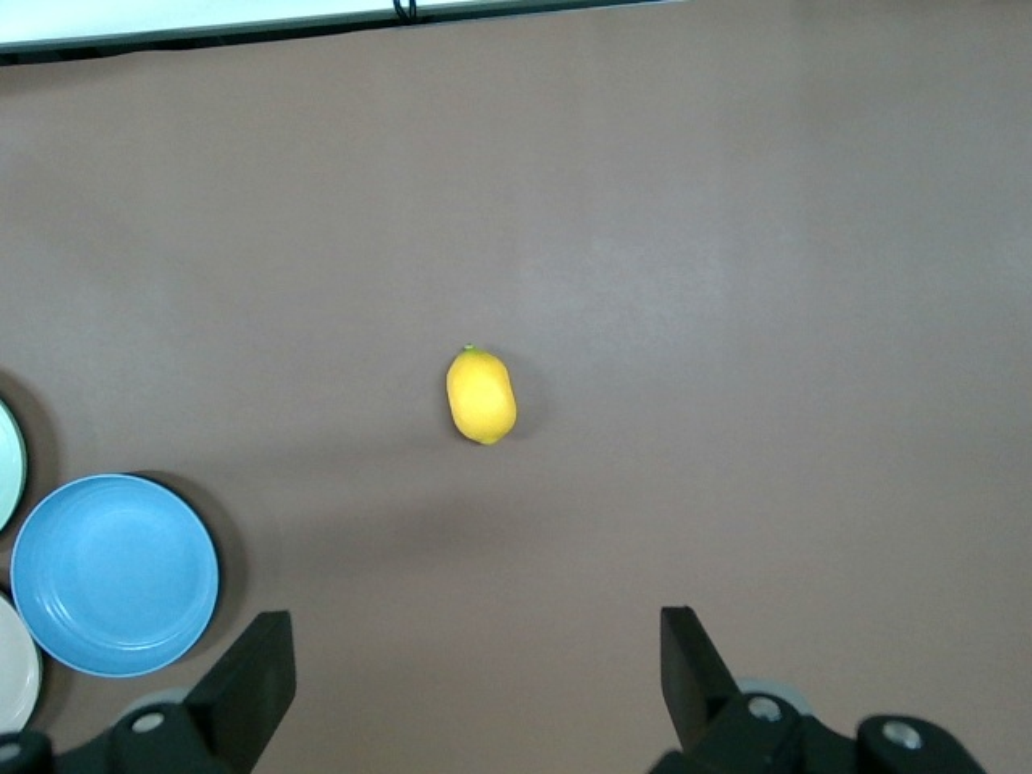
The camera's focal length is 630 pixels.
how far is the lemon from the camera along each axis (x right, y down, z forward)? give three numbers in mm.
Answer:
[-33, 8, 539]
